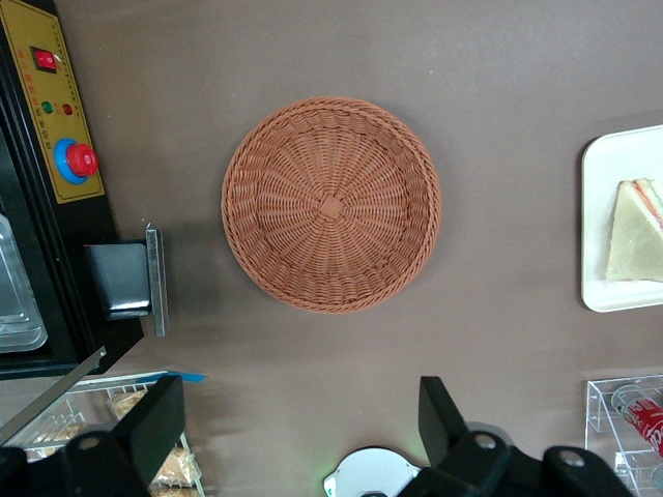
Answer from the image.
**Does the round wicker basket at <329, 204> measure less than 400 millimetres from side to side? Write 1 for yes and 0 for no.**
1

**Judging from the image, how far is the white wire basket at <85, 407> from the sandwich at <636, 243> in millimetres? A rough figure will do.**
940 millimetres

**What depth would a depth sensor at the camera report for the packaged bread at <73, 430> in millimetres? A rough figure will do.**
723 millimetres

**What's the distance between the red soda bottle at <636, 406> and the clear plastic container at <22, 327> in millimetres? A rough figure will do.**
911 millimetres

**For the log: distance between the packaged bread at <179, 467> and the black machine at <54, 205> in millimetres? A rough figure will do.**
506 millimetres

